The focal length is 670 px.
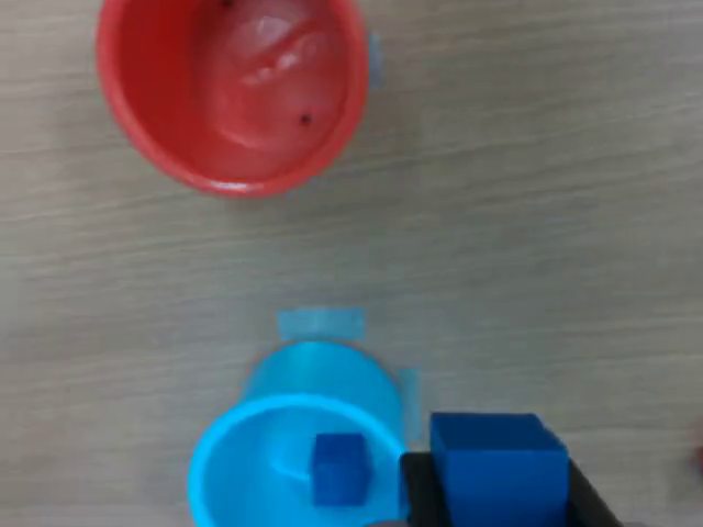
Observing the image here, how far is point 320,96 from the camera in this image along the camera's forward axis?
301mm

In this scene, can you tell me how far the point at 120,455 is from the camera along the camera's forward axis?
0.374 metres

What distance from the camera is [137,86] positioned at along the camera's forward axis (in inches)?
9.84

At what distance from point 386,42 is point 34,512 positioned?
0.325 metres

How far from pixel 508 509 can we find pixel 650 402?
0.789ft

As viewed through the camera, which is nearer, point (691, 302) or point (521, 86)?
point (521, 86)

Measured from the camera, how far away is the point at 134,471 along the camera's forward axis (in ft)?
1.236

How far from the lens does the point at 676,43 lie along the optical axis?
28.9cm

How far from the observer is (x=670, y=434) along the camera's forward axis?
1.131 ft

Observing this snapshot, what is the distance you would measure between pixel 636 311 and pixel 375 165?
14.4 centimetres

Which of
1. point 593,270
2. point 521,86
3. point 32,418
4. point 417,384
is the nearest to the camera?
point 521,86

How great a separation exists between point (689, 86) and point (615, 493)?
0.208 metres

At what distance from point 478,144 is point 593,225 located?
0.067 m

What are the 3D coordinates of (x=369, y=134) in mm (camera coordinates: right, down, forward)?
(9, -61, 310)

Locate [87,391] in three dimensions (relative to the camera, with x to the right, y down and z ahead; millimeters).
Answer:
(-141, 68, 363)

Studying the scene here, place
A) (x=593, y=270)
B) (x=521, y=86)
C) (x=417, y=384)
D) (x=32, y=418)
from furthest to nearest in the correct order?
1. (x=32, y=418)
2. (x=417, y=384)
3. (x=593, y=270)
4. (x=521, y=86)

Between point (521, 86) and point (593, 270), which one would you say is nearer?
point (521, 86)

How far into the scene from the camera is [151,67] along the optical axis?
0.261 meters

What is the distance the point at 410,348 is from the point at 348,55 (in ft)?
0.530

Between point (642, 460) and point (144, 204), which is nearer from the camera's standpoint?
point (144, 204)

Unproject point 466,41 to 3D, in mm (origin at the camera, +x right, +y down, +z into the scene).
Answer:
(50, -98, 295)

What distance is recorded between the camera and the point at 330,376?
295 millimetres

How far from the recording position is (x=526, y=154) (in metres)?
0.308
